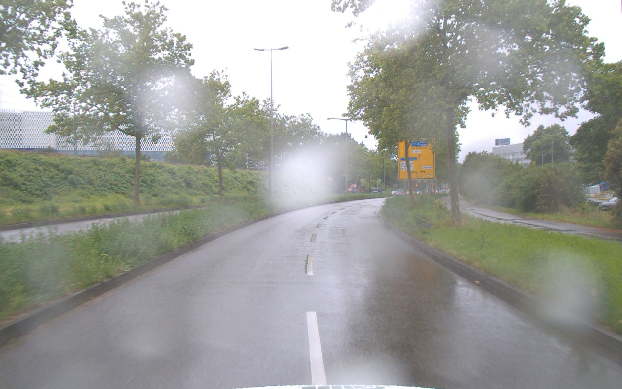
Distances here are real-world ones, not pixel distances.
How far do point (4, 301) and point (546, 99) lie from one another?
17.7 metres

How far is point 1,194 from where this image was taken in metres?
45.2

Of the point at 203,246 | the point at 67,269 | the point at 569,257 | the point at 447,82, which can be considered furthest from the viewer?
the point at 447,82

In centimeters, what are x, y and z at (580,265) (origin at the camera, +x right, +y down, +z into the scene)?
(423, 114, 838)

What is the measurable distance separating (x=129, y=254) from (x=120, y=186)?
55927mm

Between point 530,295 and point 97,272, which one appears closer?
point 530,295

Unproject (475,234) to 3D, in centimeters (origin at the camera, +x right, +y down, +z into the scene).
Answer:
(429, 111, 1410)

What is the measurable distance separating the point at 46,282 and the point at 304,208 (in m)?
31.4

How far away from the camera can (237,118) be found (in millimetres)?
46413

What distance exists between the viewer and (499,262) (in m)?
9.18

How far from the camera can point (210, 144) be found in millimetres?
50984

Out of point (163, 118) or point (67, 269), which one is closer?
point (67, 269)

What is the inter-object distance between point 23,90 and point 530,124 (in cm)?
1887

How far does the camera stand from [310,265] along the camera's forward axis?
10607 millimetres

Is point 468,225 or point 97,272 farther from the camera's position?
point 468,225

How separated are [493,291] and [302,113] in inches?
2849

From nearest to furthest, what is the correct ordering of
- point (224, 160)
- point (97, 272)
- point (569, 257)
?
point (97, 272), point (569, 257), point (224, 160)

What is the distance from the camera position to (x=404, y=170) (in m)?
41.8

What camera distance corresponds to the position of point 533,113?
1907cm

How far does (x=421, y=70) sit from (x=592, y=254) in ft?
28.9

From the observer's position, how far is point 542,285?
7.42m

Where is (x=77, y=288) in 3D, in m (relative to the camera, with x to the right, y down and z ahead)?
(-3.18, 1.24, 6.98)

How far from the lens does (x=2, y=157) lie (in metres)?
51.4
